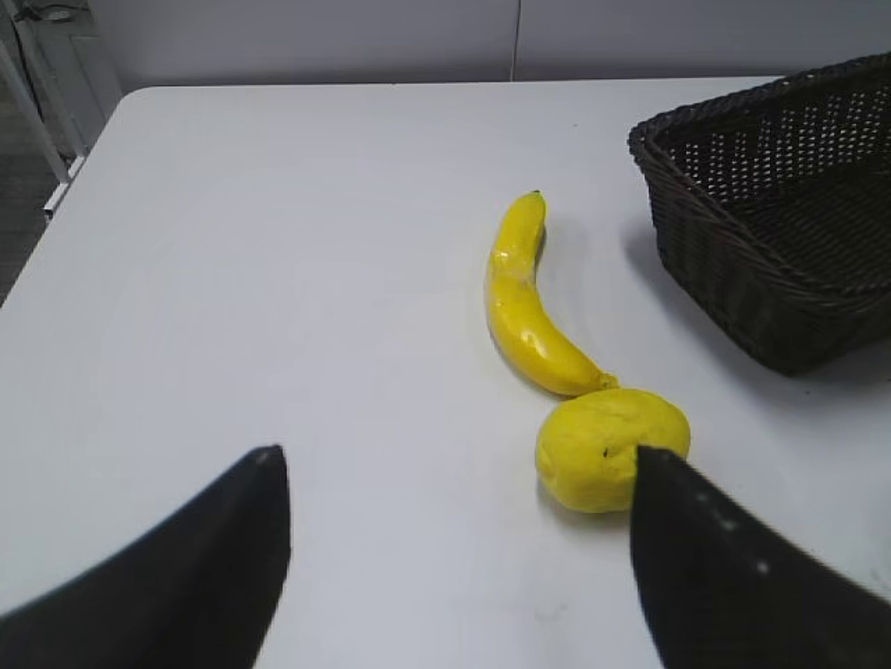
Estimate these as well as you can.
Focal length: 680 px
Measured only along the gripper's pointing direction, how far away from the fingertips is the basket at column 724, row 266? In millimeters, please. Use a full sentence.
Along the tool axis, the basket at column 724, row 266 sits beyond the tool tip by 297mm.
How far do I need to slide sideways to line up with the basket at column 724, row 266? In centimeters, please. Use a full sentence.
The left-right offset of the basket at column 724, row 266 with respect to the end effector is 16cm to the right.
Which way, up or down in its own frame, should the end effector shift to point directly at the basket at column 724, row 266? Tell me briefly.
Shift down.
